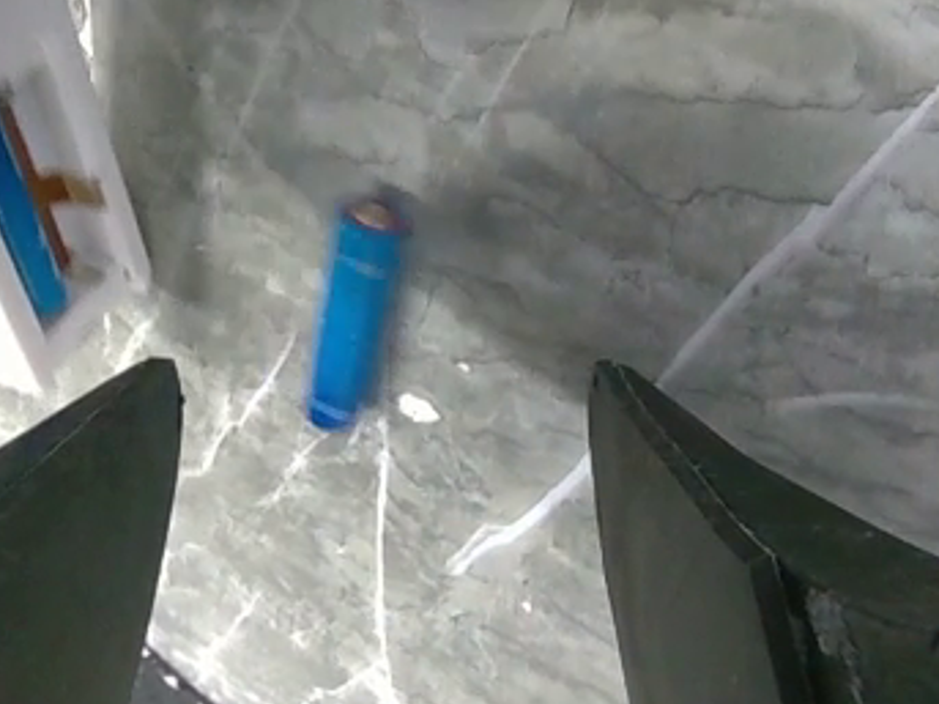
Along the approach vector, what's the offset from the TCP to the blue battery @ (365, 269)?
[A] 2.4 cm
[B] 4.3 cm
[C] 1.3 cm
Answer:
[A] 2.4 cm
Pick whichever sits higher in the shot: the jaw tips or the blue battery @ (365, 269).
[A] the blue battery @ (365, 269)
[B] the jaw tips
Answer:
[A] the blue battery @ (365, 269)
